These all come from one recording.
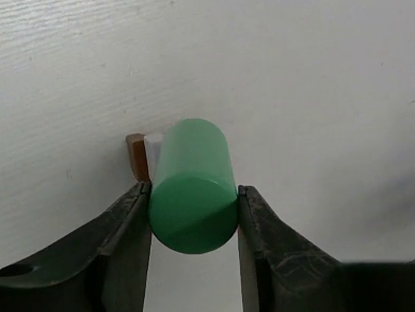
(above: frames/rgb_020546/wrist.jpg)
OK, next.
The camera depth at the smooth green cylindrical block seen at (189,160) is 138 millimeters.
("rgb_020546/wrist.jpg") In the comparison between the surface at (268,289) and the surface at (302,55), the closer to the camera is the surface at (268,289).
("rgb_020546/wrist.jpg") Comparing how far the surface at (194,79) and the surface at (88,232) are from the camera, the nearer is the surface at (88,232).
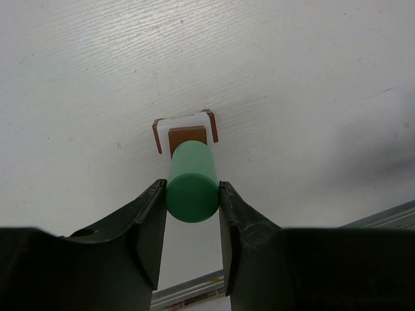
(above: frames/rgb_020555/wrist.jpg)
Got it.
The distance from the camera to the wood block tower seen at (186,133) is 200 millimeters.
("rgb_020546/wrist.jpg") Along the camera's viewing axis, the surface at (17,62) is 268 millimeters out.
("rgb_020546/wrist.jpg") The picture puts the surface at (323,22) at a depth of 332 millimeters.
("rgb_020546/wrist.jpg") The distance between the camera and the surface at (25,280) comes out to 64 millimeters.
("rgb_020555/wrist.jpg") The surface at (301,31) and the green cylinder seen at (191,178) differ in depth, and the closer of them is the green cylinder seen at (191,178).
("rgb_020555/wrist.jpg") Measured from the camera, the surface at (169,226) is 309 millimeters away.
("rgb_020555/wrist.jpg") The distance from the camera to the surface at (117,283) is 65 millimeters.
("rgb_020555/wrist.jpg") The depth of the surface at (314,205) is 319 millimeters.
